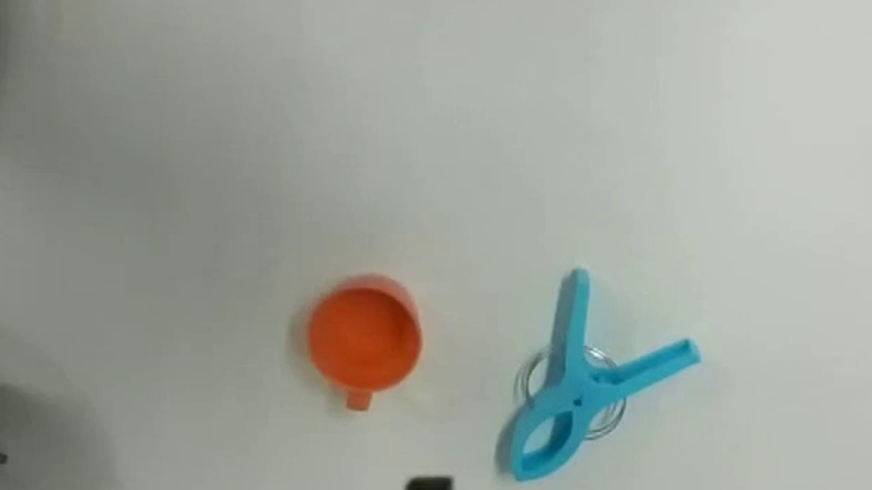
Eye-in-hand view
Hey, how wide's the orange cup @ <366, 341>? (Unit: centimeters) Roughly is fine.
That'd be about 6 centimeters.
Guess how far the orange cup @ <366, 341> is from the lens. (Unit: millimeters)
Around 513 millimeters.
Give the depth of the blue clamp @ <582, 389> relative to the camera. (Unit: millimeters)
Somewhere near 543 millimeters.
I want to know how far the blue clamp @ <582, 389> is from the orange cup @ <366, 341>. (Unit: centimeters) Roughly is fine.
They're about 12 centimeters apart.
